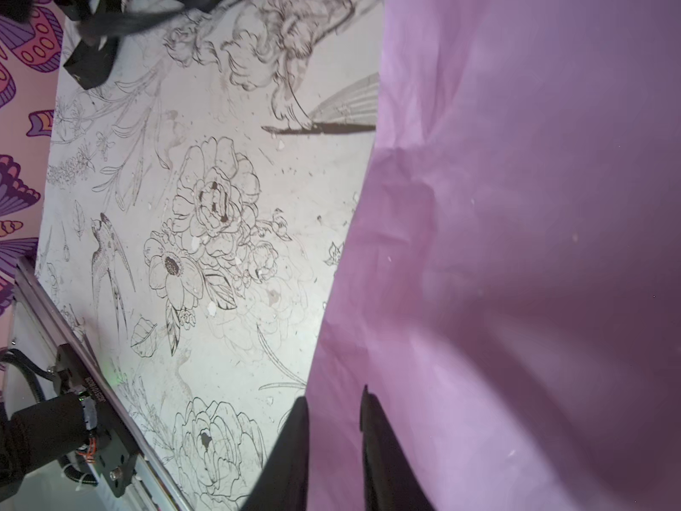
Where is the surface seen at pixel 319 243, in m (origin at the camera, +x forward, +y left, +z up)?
(0.194, 0.014, 0.008)

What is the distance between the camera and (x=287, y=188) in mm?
204

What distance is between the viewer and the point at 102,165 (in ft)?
1.08

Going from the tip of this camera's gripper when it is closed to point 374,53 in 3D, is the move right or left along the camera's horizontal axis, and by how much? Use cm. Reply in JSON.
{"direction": "right", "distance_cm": 2.4}

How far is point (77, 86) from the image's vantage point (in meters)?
0.35

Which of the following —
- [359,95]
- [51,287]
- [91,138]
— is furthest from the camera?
[51,287]

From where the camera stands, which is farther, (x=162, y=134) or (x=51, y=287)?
(x=51, y=287)

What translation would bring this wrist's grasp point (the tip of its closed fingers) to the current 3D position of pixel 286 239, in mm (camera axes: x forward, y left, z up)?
(111, 36, 59)

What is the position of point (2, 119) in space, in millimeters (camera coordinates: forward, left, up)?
(398, 488, 185)

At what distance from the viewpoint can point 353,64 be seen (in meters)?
0.17

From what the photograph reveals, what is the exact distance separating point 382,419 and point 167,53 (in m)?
0.34

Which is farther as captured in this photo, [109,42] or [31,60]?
[31,60]

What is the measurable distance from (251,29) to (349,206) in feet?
0.50

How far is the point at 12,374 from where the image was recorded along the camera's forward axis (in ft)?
1.67

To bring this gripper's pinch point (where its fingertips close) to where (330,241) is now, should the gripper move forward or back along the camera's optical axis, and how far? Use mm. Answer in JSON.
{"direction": "forward", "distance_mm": 94}

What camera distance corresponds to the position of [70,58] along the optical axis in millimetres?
316

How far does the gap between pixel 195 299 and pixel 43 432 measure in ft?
0.78

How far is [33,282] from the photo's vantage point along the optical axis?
0.45 m

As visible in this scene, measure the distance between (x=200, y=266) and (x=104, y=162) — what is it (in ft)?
0.67

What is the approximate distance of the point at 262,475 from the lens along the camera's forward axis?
6.5cm

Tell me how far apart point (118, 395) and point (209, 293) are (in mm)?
211

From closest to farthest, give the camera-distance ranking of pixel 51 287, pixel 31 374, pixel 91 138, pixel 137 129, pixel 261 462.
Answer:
pixel 261 462 → pixel 137 129 → pixel 91 138 → pixel 31 374 → pixel 51 287

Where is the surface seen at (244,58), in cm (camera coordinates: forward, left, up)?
(21.8, 7.4, 14.3)

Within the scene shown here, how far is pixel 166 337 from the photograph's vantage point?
284 millimetres

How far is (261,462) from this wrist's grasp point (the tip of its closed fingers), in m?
0.18

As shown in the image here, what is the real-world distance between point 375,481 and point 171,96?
1.047 feet

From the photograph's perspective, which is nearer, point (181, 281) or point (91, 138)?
point (181, 281)
